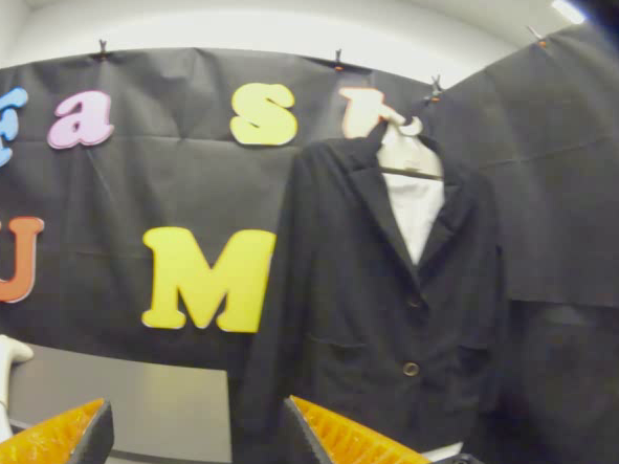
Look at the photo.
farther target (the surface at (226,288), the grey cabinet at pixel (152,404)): surface at (226,288)
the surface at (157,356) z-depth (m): 0.815
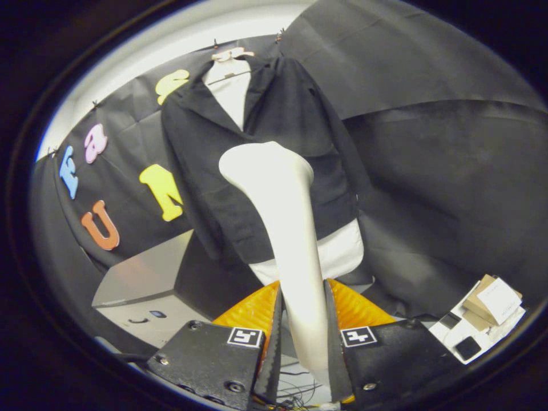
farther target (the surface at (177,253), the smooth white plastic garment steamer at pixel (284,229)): surface at (177,253)
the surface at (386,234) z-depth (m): 0.721
